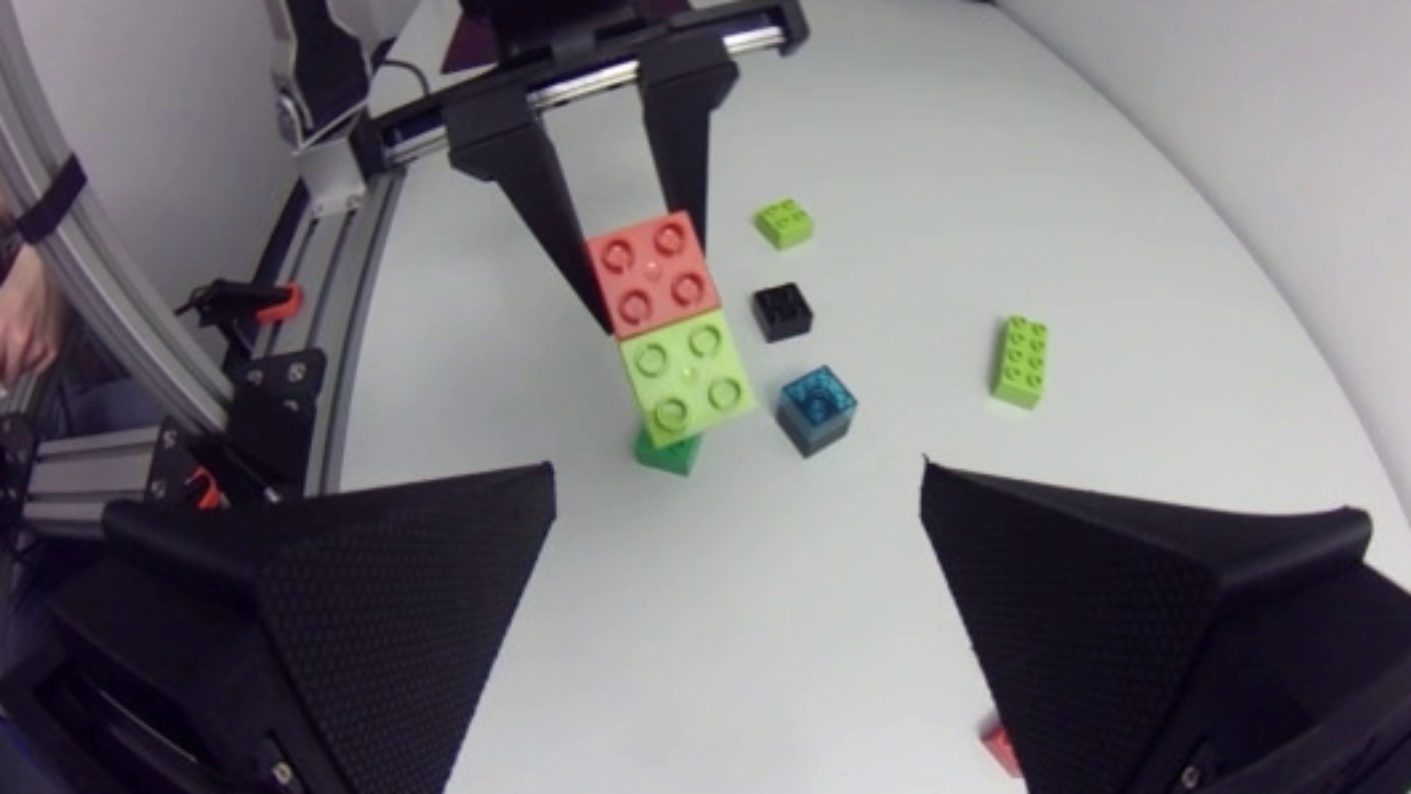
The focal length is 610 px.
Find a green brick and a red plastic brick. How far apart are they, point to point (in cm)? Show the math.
Green brick: pixel (1020, 369), depth ≈ 37.4 cm
Red plastic brick: pixel (648, 257), depth ≈ 17.2 cm
Difference in the image plane ≈ 21.6 cm
Depth difference = 37.4 - 17.2 = 20.2 cm
Distance = √(difference in the image plane² + depth difference²) = √(21.6² + 20.2²) = 29.6 cm
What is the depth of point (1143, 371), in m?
0.400
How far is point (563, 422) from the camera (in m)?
0.360
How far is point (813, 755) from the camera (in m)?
0.243
